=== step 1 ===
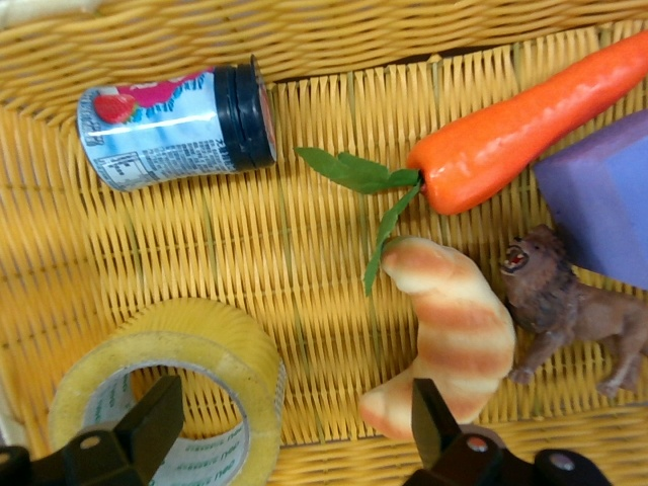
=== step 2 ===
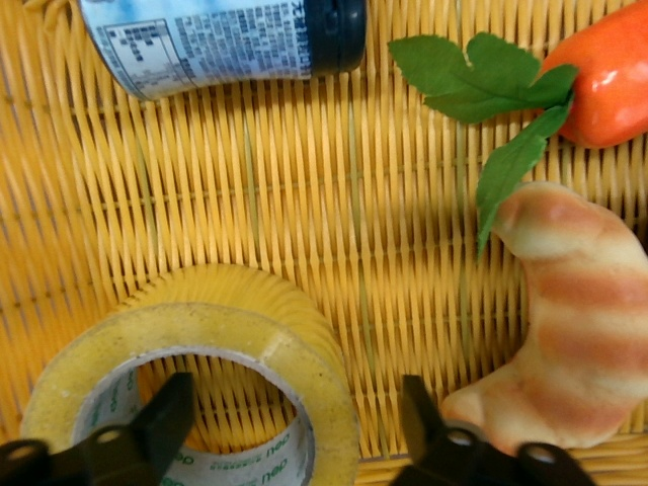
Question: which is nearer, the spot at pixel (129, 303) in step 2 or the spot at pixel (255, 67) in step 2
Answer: The spot at pixel (255, 67) in step 2.

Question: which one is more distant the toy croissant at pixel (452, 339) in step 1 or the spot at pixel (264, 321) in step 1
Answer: The spot at pixel (264, 321) in step 1.

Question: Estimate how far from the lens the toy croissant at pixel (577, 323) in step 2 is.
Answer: 142 mm.

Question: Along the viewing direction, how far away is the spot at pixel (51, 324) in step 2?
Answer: 154 mm.

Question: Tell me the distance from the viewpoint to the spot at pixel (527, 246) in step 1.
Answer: 195 mm.

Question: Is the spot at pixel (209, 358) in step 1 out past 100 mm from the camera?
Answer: Yes.

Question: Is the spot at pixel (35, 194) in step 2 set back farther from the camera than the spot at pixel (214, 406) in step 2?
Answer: No.

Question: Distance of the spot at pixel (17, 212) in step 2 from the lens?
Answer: 141 mm.

